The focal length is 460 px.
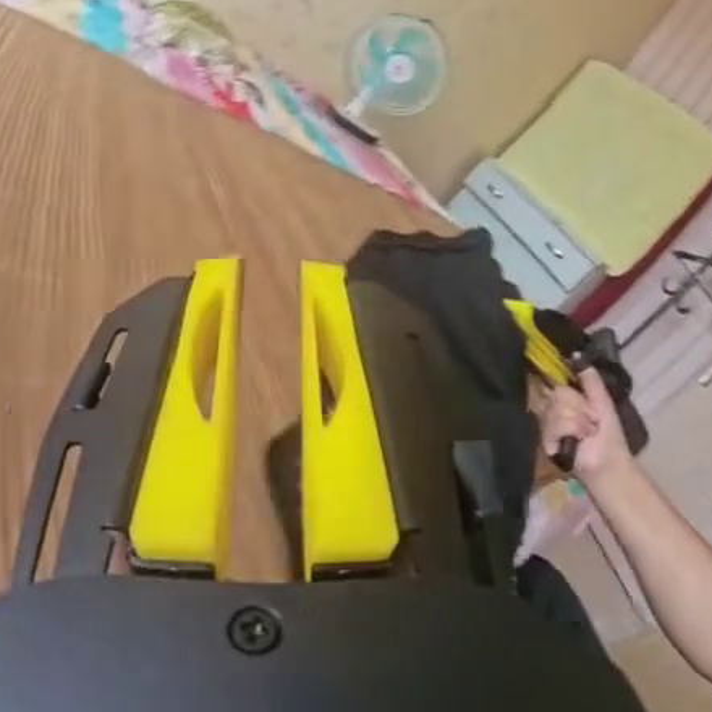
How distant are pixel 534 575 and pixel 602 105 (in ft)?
9.096

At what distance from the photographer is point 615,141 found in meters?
2.292

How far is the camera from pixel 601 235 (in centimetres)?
235.8

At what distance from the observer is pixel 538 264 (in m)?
2.491

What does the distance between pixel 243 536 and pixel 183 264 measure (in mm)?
293

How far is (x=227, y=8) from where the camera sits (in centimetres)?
138.8

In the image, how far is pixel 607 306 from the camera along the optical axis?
2635 millimetres

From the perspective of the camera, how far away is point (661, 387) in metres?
2.470

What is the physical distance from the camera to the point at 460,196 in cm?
279.4

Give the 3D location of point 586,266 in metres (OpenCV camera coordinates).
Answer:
(1.268, -0.440, 2.322)

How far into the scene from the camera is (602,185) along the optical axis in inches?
92.46

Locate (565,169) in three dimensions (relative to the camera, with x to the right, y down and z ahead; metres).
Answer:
(1.294, -1.054, 2.466)

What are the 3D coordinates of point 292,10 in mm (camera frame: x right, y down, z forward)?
(-216, -1394, 1501)

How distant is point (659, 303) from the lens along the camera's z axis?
244.8cm
